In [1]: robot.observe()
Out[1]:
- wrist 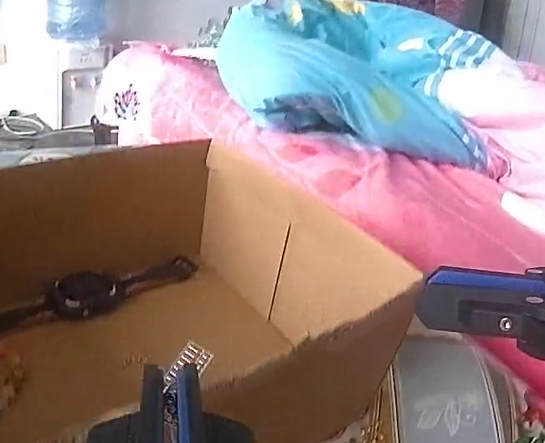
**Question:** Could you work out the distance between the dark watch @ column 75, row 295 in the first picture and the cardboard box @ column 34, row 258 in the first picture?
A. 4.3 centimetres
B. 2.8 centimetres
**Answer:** A

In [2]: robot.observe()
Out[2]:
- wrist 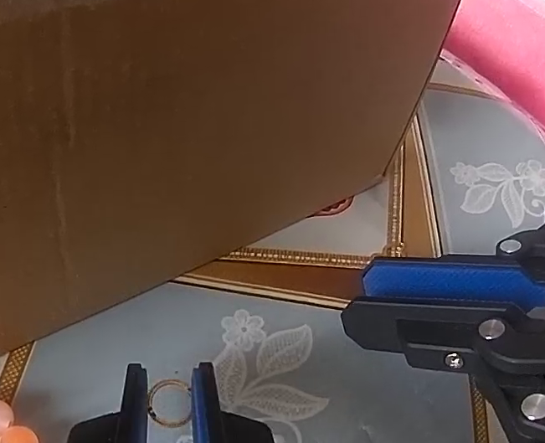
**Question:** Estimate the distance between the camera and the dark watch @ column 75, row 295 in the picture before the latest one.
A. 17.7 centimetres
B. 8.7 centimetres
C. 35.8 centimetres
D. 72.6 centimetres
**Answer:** C

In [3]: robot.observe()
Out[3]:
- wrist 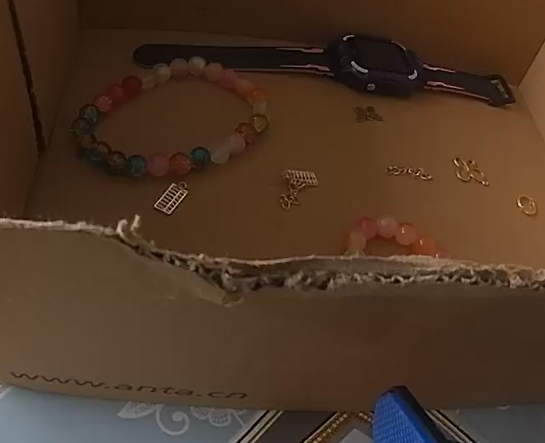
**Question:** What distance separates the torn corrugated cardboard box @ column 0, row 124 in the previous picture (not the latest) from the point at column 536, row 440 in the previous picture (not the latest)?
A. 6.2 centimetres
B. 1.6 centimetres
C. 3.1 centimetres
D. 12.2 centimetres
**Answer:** D

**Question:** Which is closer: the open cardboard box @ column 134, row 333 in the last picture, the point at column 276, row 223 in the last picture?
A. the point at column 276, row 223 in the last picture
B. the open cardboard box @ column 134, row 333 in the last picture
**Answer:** B

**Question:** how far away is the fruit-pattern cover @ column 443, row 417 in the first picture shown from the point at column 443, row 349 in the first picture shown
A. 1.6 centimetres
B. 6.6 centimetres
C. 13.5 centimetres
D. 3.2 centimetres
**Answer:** B

